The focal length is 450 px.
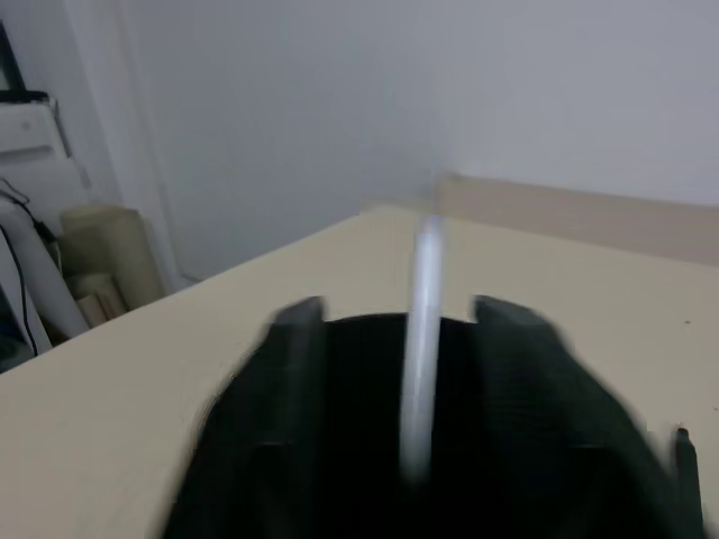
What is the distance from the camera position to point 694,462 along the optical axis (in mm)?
210

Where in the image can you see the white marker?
(421, 338)

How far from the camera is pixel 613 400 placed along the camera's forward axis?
6.8cm

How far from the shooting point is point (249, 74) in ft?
2.829

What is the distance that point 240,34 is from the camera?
2.739 ft

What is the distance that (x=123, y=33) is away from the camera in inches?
42.55

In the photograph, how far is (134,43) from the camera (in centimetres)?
104.5
